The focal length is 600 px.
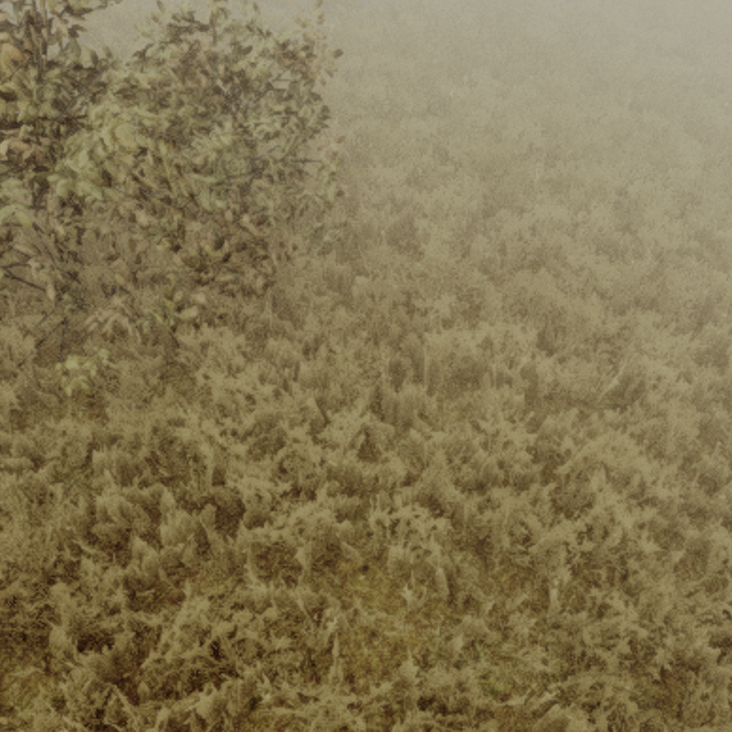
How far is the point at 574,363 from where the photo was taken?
563 cm

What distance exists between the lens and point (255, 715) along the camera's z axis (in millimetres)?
3448

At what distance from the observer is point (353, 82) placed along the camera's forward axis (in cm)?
1022

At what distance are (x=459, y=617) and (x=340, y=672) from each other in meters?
0.95

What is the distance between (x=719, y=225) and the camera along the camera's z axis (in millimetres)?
7850

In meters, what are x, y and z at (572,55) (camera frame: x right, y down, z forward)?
(3.89, -5.68, 11.76)

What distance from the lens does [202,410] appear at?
16.4ft

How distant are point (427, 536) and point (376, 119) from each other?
705 centimetres

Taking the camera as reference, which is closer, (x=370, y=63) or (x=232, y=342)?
(x=232, y=342)

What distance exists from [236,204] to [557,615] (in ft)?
14.0

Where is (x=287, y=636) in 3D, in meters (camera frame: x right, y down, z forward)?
(-0.51, 1.78, 3.81)

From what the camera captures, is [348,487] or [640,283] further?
[640,283]

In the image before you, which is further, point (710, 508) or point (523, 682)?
point (710, 508)

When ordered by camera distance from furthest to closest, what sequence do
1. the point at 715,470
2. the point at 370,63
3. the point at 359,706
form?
the point at 370,63 > the point at 715,470 > the point at 359,706

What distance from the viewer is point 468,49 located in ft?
36.3

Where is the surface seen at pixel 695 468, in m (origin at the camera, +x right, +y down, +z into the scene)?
(2.93, 0.91, 5.04)

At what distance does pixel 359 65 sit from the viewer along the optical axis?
10722mm

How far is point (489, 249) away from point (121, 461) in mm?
4549

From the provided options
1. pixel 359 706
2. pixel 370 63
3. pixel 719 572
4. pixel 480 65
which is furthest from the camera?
pixel 480 65

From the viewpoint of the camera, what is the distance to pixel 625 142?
9522 millimetres

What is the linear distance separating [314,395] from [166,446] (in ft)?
3.98

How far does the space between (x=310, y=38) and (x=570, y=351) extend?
12.0 feet

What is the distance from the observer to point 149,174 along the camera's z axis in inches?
176
